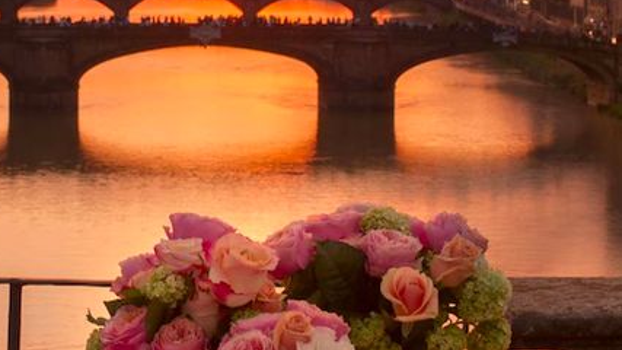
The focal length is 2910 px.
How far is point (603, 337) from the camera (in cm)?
378.9
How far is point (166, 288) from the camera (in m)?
2.81
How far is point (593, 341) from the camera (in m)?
3.80
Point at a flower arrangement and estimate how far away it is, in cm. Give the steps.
Pixel: (399, 286)
Endpoints: (271, 236), (507, 330)
Span in the image = sqrt((507 - 271)**2 + (330 - 236)**2) = 254 px
True span ~ 25.3 cm
Depth = focal length * true span / span in the image = 2910 * 25.3 / 254 = 289.9 cm
